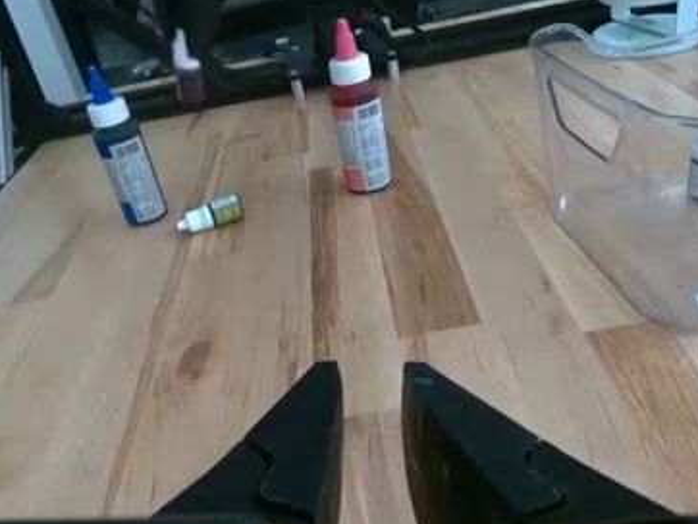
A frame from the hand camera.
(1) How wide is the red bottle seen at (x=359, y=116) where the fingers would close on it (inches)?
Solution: Roughly 1.3 in
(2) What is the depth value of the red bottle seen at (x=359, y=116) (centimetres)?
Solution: Roughly 43.5 cm
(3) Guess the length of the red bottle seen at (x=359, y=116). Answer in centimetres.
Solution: Roughly 12.2 cm
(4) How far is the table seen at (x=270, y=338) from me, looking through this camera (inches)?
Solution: Roughly 13.5 in
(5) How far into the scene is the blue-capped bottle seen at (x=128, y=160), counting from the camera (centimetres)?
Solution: Roughly 46.7 cm
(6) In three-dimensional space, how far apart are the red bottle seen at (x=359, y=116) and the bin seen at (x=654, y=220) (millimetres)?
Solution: Roughly 207 mm
